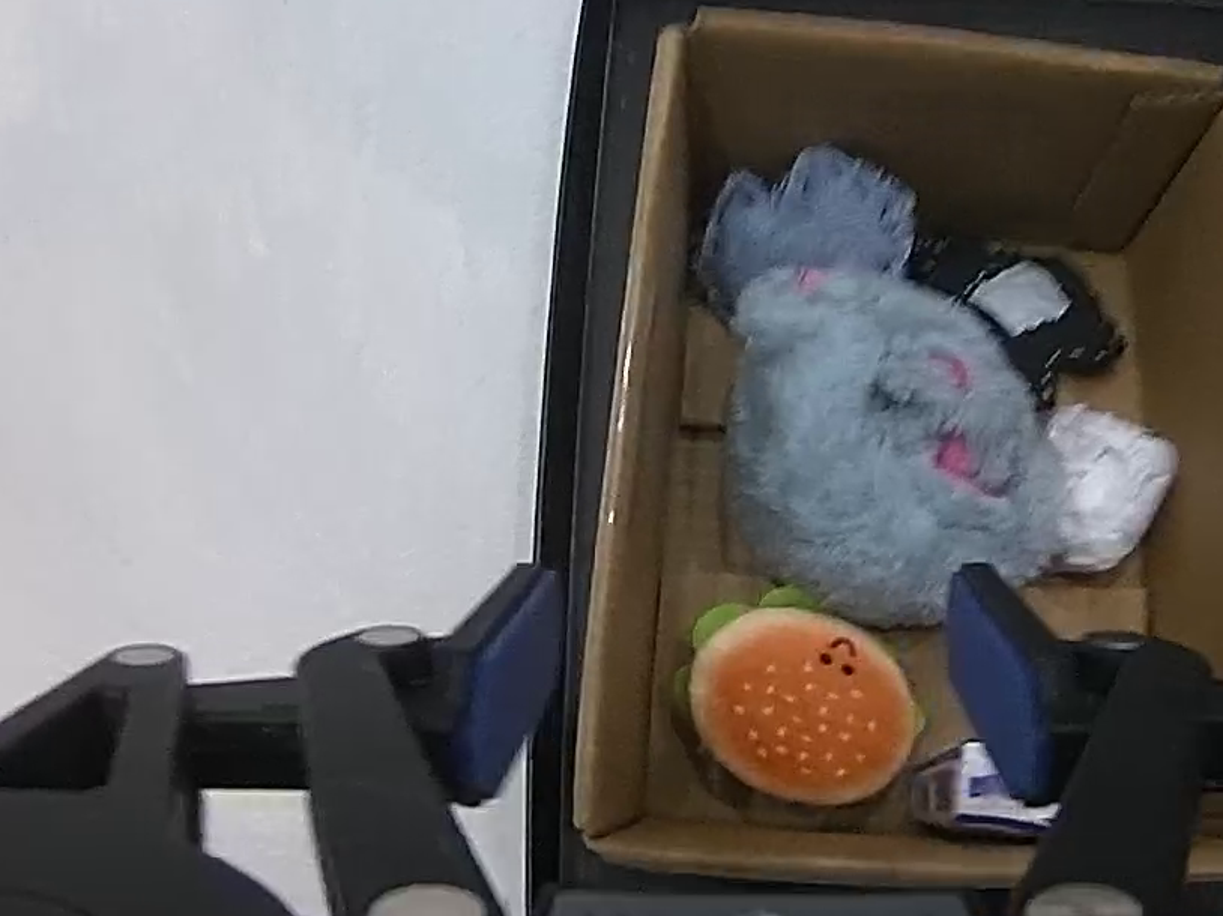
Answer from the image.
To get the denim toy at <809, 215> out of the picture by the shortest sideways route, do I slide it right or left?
right
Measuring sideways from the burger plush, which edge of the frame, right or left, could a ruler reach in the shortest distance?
right
